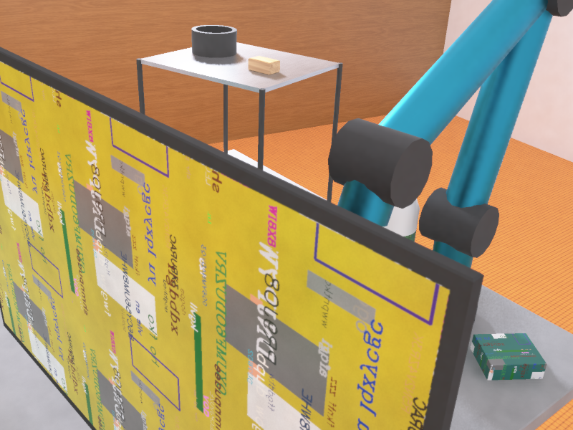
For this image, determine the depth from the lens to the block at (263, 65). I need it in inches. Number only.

45.6

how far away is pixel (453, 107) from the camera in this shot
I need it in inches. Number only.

30.0

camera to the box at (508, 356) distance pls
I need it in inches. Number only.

36.3

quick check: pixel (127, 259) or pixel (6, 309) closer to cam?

pixel (127, 259)

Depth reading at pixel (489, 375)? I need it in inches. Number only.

35.9

